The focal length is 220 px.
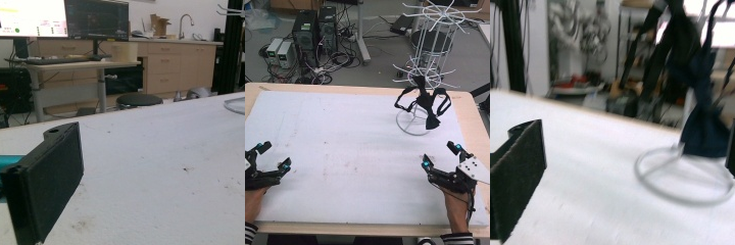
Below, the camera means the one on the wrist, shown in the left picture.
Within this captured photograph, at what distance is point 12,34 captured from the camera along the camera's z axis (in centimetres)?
152.1

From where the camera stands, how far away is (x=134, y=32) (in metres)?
2.952

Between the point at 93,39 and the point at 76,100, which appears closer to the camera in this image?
the point at 93,39

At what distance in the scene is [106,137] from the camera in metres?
0.346

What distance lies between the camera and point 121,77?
117.08 inches

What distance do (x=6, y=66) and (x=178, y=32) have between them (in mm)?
2334

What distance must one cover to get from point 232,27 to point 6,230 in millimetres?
1527

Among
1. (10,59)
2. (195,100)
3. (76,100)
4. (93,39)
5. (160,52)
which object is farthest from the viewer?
(160,52)

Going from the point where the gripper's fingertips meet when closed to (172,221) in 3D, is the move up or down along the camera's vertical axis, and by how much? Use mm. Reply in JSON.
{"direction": "down", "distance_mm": 74}

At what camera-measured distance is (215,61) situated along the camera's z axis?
3366 mm

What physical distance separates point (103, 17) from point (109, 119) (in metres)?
1.693

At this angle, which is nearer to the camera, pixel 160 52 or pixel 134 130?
pixel 134 130

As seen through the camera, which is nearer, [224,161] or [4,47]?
[224,161]

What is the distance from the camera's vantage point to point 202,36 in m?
3.442

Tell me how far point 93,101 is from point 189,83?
1515 millimetres

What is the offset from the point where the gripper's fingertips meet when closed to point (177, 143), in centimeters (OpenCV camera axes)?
(5.3, 2.3, 20.7)

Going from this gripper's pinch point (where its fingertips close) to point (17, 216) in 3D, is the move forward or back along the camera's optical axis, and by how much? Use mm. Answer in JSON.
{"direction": "back", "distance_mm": 45}

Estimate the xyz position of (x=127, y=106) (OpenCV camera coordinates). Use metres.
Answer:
(0.034, -0.100, 1.412)

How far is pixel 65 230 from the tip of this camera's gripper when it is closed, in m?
0.124

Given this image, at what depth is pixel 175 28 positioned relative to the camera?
3.247m

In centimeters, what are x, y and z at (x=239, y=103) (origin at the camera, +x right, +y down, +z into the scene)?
(29.3, -4.8, 52.0)

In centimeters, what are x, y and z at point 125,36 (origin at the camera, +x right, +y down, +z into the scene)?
(2.8, -76.1, 197.0)

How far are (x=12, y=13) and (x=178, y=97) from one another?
1.898 metres

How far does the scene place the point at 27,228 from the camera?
6.6 centimetres

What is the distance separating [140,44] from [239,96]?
2.428m

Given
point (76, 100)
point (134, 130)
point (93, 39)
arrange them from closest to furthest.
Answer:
point (134, 130) < point (93, 39) < point (76, 100)

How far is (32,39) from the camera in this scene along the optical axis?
1.608 m
